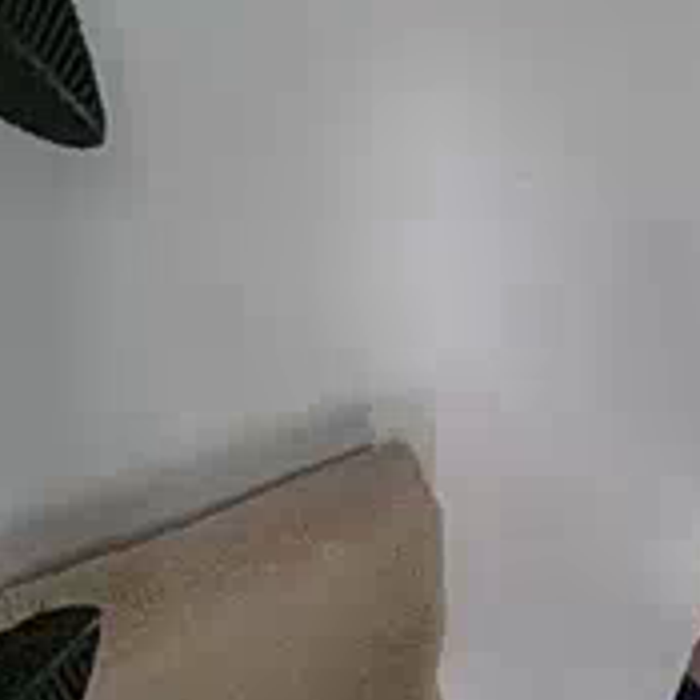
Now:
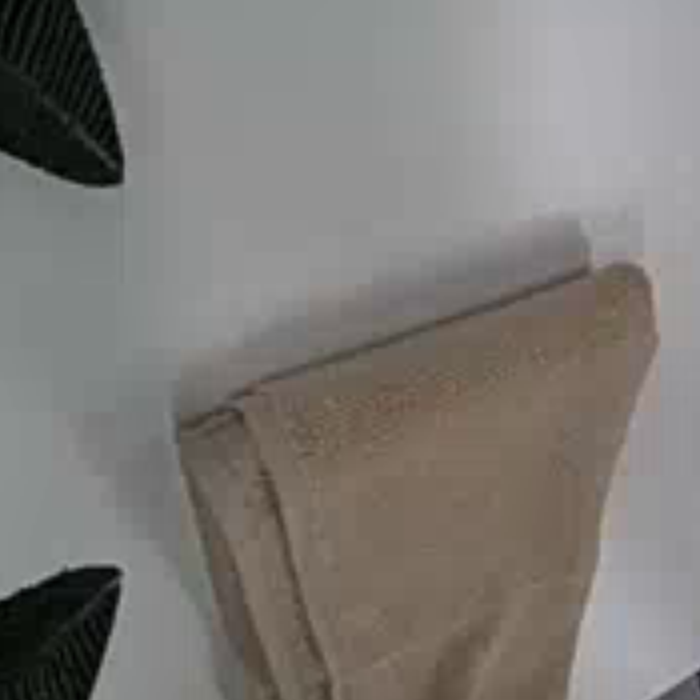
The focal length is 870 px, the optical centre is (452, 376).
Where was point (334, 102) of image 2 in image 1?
[89, 315]
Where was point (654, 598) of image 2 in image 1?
out of view
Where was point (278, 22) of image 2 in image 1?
[28, 245]
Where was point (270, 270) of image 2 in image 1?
[22, 470]
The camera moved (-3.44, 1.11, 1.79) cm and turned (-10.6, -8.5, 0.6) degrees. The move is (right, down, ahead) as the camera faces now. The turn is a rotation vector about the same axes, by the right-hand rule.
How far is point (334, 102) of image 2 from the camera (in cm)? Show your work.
Match in image 1: (89, 315)
Lens distortion: small
With the camera's turn undone = (89, 315) rotated by (10.6, 8.5, -0.6) degrees = (223, 159)
Parallax in x = 223 - 334 = -111 px
Pixels from centre = 223 - 452 = -229 px
Depth = (focal length · move right - pixels from centre · move ahead) / parallax = (870 · (-3.44) - (-229) · 1.79) / (-111) = (-2992.8 - (-409.91)) / (-111) = -2582.89 / (-111) = 23.3 cm
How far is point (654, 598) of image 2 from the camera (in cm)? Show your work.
Match in image 1: out of view, so can't triangulate
Depth ≈ 60.5 cm
